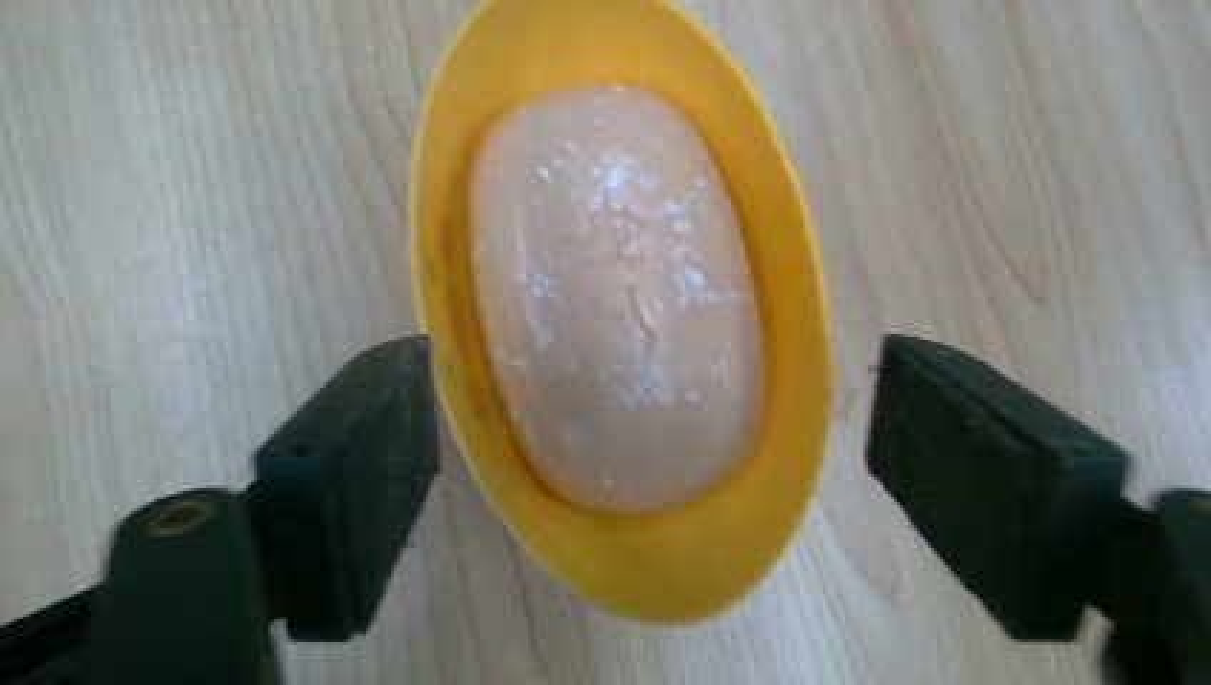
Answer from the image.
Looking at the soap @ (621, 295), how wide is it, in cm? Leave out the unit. 5.9
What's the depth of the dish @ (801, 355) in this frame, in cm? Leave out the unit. 13.2
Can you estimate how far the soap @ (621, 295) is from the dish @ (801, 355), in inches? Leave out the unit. 1.6
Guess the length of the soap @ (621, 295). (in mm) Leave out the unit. 95
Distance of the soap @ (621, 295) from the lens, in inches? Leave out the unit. 5.1
